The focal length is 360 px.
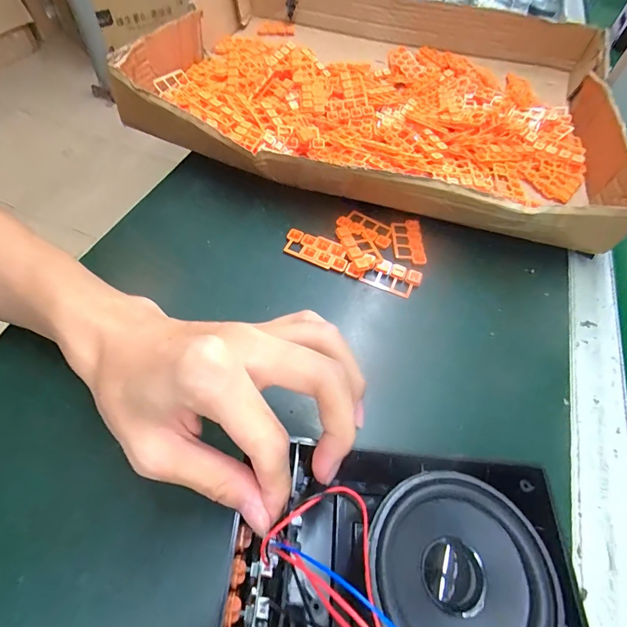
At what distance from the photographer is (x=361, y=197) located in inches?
13.49

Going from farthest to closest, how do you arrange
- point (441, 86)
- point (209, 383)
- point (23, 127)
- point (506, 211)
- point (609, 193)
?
point (23, 127), point (441, 86), point (609, 193), point (506, 211), point (209, 383)

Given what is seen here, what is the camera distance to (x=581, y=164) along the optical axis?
0.398 meters

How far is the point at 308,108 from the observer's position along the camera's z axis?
41.9 centimetres

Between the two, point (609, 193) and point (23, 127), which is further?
point (23, 127)

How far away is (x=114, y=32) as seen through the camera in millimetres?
1713

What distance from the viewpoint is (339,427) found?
0.145 meters

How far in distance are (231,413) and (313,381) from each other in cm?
3.4

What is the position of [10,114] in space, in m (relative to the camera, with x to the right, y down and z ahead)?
(-1.452, -0.955, 1.730)

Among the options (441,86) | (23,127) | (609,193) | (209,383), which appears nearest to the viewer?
(209,383)

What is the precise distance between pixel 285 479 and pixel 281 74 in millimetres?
451

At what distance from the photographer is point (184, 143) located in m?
0.355

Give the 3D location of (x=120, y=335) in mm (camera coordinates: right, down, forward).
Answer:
(-92, 11, 172)

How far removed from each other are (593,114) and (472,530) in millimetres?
492

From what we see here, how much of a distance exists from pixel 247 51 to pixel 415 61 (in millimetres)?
234

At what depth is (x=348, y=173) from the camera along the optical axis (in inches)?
12.23

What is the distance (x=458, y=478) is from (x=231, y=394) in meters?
0.109

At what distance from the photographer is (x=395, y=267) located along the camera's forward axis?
0.315 metres

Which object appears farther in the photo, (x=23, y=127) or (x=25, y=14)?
(x=23, y=127)

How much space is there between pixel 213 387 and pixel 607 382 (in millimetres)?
298

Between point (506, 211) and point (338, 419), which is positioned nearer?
point (338, 419)

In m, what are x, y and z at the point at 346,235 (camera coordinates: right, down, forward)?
(0.030, -0.071, 0.329)

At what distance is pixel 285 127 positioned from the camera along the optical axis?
0.389 m
